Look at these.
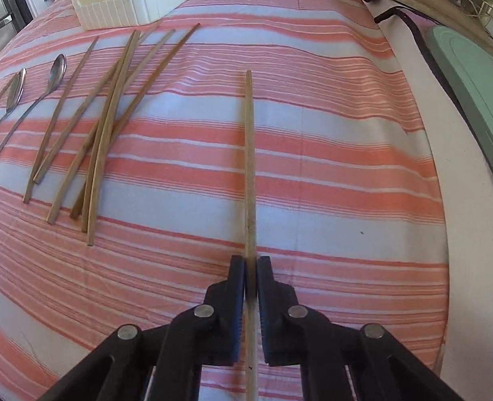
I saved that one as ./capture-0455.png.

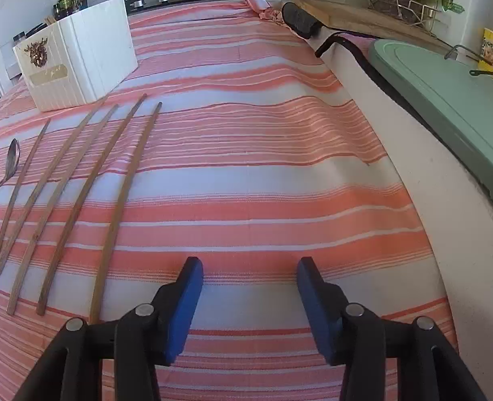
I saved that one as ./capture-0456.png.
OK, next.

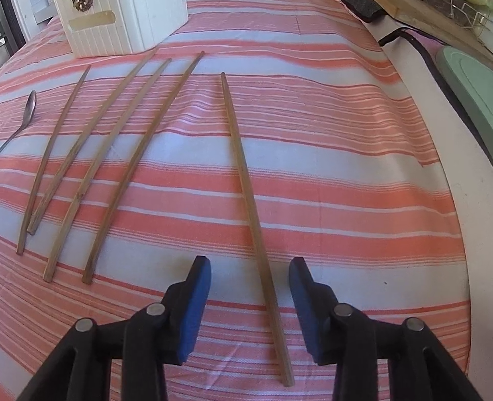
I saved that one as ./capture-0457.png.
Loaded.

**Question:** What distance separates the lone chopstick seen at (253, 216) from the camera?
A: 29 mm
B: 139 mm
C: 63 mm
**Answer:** B

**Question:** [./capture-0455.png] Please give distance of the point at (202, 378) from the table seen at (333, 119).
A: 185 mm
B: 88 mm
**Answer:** A

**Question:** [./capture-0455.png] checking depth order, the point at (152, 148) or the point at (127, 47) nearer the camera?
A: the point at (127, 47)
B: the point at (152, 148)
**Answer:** B

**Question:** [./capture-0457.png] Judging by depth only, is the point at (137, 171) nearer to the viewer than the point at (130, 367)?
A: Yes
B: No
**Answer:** B

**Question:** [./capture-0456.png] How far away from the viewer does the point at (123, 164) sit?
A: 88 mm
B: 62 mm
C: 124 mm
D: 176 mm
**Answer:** D

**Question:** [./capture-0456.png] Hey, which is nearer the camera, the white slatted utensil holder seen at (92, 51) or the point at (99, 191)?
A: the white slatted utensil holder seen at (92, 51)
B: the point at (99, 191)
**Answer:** B

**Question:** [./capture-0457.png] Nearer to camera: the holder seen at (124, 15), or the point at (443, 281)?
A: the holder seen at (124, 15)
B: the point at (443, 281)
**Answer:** B

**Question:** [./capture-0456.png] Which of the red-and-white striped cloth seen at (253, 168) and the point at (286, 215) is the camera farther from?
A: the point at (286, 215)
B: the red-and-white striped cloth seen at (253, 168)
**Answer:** B

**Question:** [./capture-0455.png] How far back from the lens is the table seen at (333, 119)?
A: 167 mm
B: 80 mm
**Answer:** A

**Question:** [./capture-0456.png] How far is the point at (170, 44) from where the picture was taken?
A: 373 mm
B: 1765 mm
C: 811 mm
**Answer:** A

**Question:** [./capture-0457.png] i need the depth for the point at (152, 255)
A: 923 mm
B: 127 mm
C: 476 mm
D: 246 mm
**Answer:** B

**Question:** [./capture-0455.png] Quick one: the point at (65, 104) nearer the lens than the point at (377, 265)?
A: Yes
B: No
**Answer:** B

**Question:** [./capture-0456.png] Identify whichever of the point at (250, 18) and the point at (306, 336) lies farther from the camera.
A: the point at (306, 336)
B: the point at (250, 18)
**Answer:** B

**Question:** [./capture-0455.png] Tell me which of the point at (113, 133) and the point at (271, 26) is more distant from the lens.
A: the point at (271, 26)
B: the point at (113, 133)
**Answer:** A

